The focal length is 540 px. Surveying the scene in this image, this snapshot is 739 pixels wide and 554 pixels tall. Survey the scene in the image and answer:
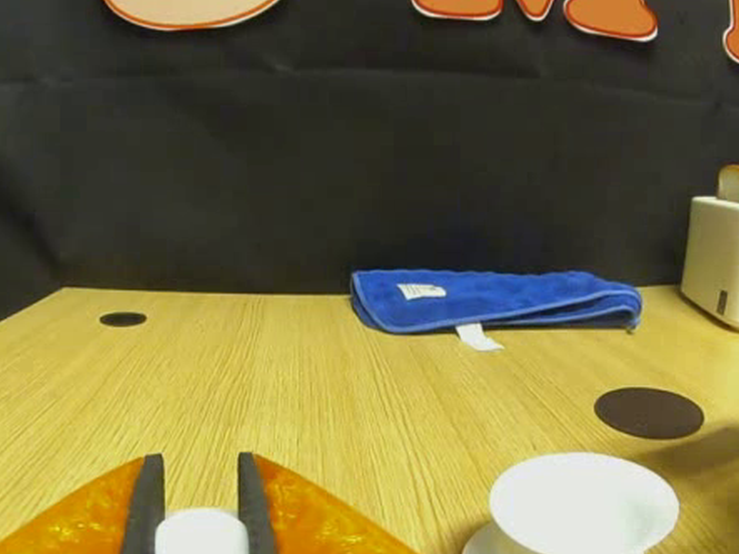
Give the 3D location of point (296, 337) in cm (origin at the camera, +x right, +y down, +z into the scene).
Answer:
(-7.9, 7.7, 58.6)

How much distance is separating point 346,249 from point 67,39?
1.642ft

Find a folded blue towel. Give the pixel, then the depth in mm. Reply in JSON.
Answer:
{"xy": [494, 297], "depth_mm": 661}

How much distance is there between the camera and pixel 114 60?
0.580m

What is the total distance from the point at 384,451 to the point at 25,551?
299 mm

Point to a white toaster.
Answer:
(726, 259)

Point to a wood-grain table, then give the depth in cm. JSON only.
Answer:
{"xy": [194, 392], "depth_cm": 42.2}

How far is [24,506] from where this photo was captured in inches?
8.88

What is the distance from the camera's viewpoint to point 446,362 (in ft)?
1.755

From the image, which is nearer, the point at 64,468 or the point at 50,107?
the point at 64,468

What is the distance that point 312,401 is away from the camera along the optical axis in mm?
433

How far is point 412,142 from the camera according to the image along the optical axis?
66.0 centimetres

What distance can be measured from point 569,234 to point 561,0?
0.351 metres

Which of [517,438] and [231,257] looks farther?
[231,257]

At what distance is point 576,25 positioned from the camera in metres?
0.602

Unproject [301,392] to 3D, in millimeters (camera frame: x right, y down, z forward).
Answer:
(-54, 113, 447)

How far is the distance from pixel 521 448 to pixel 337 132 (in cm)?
47.1

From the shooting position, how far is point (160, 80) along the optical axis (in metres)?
0.599

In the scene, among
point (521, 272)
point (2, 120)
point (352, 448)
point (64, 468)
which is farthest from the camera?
point (521, 272)

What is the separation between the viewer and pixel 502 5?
594 mm
